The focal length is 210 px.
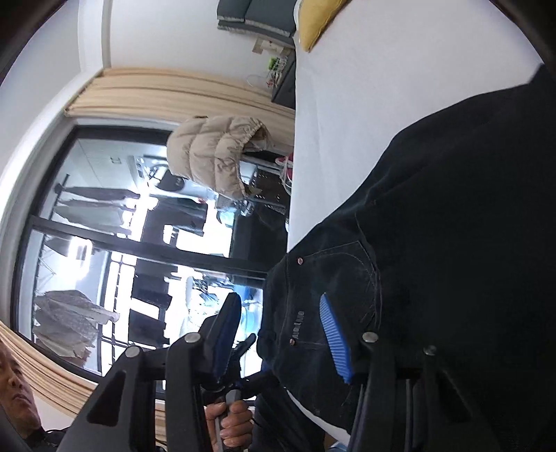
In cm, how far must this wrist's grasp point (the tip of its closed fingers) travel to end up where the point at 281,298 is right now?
19.1

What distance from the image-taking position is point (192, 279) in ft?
7.587

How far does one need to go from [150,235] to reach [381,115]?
2.614 meters

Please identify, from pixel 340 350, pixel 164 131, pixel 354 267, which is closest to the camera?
pixel 340 350

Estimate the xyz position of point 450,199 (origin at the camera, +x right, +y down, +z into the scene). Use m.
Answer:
(0.112, -0.026, 0.104)

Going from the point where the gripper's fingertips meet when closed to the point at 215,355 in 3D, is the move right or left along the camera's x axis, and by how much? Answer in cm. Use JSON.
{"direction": "left", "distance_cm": 2.6}

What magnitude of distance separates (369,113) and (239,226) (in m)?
1.378

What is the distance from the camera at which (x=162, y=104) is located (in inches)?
48.78

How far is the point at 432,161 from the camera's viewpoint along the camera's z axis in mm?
118

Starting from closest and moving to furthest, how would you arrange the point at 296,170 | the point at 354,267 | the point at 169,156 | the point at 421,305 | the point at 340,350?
the point at 340,350, the point at 421,305, the point at 354,267, the point at 296,170, the point at 169,156

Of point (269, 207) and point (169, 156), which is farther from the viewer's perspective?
point (269, 207)

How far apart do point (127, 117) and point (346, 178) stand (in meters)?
1.771

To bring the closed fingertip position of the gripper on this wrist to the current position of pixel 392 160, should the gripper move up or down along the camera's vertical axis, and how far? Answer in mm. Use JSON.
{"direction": "up", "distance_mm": 106}

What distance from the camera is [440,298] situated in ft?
0.341

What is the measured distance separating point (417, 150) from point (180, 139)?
1333mm

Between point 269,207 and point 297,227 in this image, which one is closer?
point 297,227

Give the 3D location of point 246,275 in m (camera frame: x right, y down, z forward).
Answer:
(-0.207, 0.233, 1.366)

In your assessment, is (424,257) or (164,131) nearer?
(424,257)

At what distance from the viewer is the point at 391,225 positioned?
0.149 metres

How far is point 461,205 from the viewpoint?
9.6 centimetres

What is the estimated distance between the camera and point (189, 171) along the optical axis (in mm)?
1206

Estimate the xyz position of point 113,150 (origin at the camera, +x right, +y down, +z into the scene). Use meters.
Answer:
(-1.614, -0.868, 1.500)

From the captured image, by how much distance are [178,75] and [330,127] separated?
6.239ft

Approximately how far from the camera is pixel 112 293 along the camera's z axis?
6.384 feet

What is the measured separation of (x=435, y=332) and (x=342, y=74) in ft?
1.561

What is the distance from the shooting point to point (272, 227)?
1.785 m

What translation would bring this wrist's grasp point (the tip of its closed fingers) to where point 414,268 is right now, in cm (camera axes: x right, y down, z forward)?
(9.6, -1.5, 0.0)
